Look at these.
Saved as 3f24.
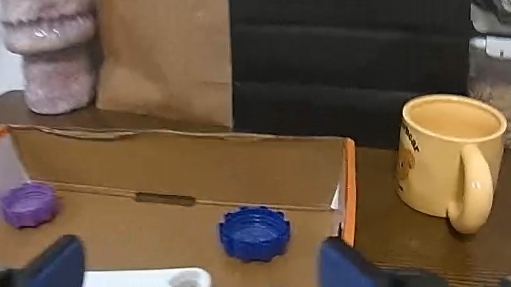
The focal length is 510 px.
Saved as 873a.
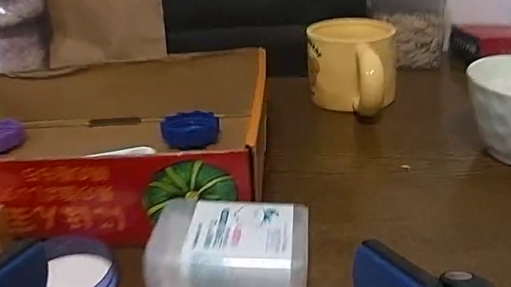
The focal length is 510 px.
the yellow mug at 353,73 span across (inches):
3.5
